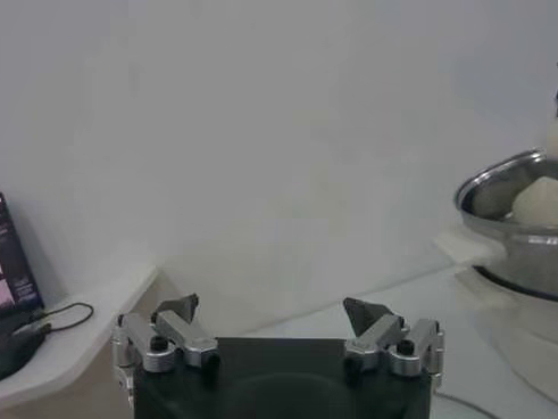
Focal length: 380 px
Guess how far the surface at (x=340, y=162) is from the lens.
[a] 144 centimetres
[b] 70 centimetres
[b] 70 centimetres
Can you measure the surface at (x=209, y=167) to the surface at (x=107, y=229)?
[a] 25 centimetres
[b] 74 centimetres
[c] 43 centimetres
[a] 25 centimetres
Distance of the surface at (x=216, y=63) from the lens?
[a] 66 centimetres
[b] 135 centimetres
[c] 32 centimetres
[a] 66 centimetres
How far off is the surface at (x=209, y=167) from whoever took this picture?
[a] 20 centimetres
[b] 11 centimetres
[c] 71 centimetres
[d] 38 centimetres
[c] 71 centimetres
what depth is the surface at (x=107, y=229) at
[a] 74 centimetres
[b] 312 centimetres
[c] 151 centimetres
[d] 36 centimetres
[a] 74 centimetres
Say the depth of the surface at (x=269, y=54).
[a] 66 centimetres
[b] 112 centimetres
[a] 66 centimetres
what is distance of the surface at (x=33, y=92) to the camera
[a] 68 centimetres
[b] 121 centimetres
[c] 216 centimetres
[a] 68 centimetres
